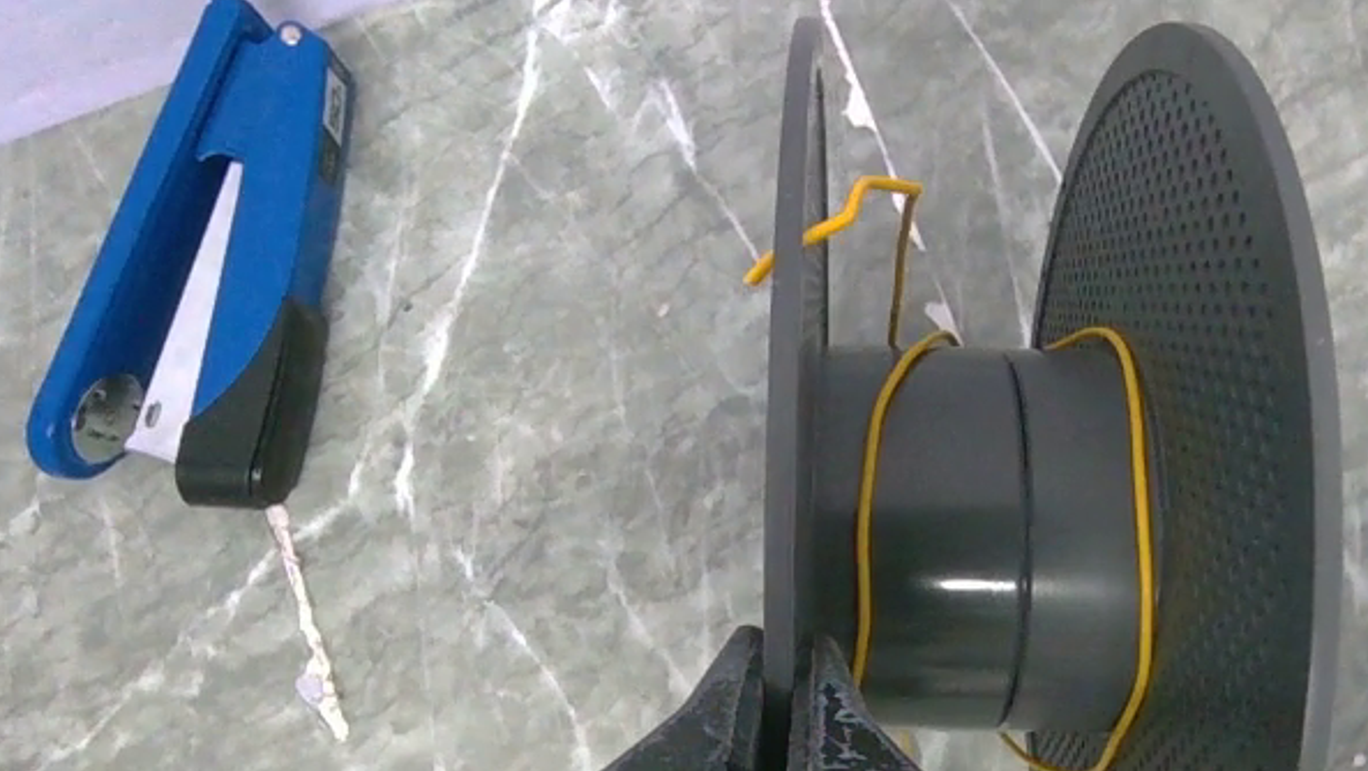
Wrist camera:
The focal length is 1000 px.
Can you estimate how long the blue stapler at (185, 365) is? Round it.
5 in
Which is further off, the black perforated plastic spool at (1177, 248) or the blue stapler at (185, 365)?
The blue stapler
